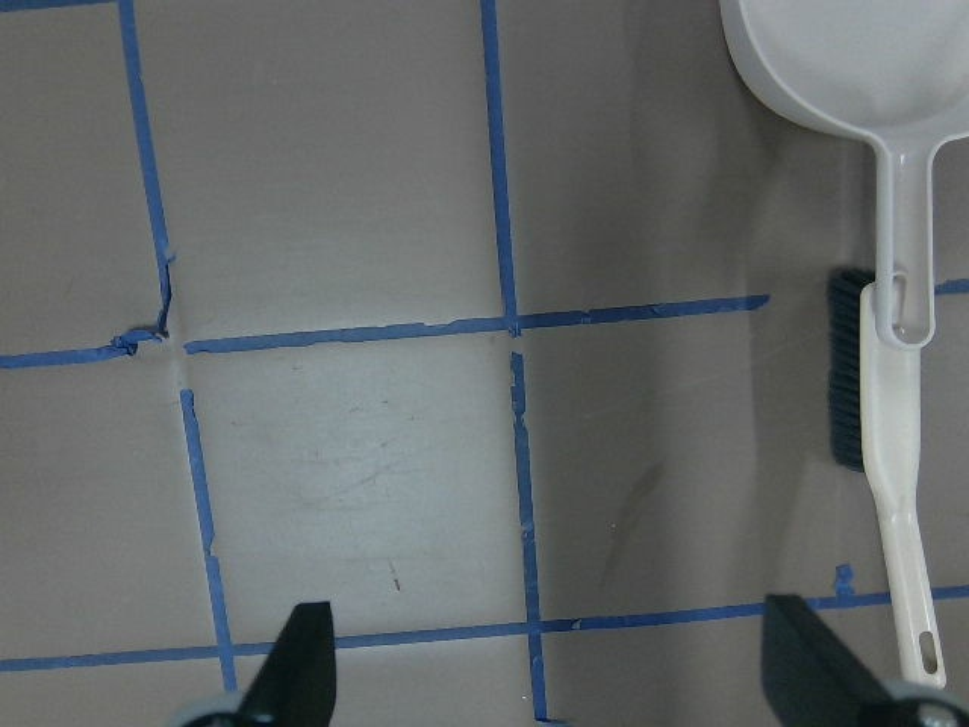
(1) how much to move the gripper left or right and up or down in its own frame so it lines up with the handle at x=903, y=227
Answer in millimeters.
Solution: 235 to the right, 110 up
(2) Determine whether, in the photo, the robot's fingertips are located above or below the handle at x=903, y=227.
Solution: below
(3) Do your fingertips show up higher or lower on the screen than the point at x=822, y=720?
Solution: higher
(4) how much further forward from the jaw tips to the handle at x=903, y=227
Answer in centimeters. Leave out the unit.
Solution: 27.8
